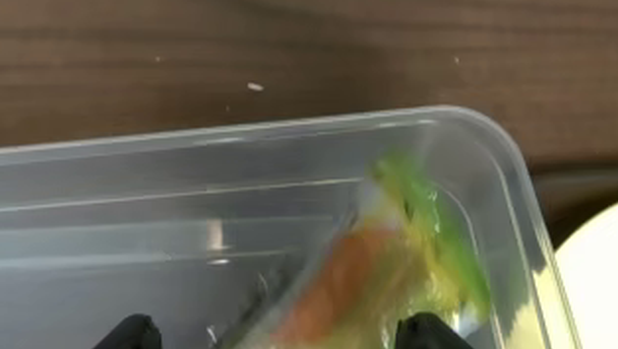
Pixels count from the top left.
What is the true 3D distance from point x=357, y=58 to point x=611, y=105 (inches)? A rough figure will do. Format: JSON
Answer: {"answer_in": 5}
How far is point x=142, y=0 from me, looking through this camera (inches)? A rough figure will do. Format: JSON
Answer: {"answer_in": 12}
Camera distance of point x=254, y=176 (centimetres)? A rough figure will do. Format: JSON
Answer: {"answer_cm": 19}
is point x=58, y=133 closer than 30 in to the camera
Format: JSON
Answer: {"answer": true}
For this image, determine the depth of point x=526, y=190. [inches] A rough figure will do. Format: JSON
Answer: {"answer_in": 6}
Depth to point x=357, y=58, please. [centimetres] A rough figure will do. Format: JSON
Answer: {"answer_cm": 30}
